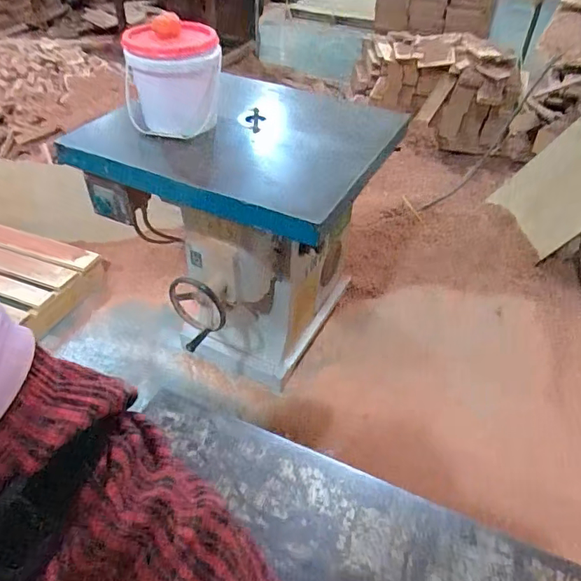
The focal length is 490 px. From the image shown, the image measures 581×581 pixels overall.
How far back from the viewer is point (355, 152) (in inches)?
42.50

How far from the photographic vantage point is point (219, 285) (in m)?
1.291

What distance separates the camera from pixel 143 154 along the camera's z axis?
41.49 inches

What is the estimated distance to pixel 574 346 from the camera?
1.865 meters

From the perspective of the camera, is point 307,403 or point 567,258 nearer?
point 307,403

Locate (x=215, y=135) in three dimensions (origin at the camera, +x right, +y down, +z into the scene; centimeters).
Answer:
(-17.1, -35.5, 111.7)

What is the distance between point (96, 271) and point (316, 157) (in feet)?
3.684

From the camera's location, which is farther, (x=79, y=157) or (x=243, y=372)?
(x=243, y=372)

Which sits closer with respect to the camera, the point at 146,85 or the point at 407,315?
the point at 146,85

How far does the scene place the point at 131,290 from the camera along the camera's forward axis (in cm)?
188.4

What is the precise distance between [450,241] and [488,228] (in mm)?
208

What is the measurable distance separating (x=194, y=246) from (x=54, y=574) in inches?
42.25

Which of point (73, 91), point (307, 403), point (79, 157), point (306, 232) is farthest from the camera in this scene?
point (73, 91)

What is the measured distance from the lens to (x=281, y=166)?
1117mm

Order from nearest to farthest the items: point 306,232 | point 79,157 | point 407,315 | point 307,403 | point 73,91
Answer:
point 306,232
point 79,157
point 307,403
point 407,315
point 73,91

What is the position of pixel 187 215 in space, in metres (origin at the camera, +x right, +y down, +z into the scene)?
(-0.250, -0.182, 1.178)

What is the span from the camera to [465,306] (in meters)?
1.943

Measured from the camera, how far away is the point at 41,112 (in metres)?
2.232

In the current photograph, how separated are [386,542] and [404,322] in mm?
1447

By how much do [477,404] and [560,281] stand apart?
823 millimetres

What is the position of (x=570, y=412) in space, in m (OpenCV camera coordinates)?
(0.917, 0.401, 1.598)

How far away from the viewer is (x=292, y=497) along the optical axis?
0.491 m

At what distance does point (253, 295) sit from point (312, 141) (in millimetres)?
434
